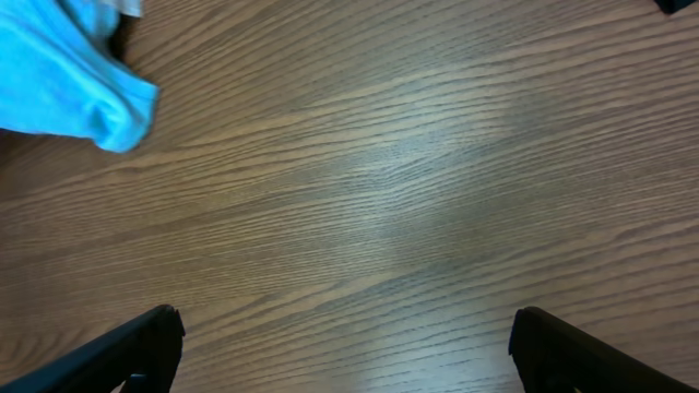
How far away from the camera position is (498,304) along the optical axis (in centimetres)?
29.4

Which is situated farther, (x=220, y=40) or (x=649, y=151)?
(x=220, y=40)

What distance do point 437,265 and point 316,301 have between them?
0.379ft

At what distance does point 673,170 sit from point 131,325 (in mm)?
351

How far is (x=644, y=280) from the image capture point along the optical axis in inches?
10.63

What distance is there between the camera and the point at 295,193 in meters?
0.331

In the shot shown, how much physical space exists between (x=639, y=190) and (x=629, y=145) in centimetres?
3.5

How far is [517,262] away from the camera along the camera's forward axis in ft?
0.951

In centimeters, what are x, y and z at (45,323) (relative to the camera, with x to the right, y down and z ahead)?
(-34.4, 14.7, 40.1)

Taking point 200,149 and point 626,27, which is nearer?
point 626,27

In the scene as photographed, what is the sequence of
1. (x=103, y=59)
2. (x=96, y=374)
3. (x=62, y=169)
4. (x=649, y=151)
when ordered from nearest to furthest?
(x=96, y=374) → (x=649, y=151) → (x=103, y=59) → (x=62, y=169)

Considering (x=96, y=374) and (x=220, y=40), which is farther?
(x=220, y=40)

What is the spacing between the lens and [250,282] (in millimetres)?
343

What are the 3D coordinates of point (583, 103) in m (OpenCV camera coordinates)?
(0.187, -0.072, 0.277)

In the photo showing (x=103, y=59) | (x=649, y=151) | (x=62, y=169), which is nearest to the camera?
(x=649, y=151)

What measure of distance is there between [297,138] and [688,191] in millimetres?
312

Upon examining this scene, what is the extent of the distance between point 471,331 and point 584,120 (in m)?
0.194

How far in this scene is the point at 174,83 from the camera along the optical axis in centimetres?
35.7

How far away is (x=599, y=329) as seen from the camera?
277 mm

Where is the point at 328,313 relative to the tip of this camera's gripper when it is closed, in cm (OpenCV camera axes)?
(-1.7, 7.5, 23.2)

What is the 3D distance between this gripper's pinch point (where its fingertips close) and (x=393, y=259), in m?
0.222

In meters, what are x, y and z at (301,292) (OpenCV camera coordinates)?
(-0.042, 0.091, 0.332)

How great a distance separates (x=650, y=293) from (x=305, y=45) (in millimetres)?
350

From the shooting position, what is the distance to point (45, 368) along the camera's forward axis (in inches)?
2.38

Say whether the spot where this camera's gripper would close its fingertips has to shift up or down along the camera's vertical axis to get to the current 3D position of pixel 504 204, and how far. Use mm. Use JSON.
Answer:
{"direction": "up", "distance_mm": 27}

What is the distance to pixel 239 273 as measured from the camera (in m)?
0.346

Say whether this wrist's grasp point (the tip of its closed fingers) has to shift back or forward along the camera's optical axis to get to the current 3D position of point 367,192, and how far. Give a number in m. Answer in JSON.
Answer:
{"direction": "forward", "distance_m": 0.221}
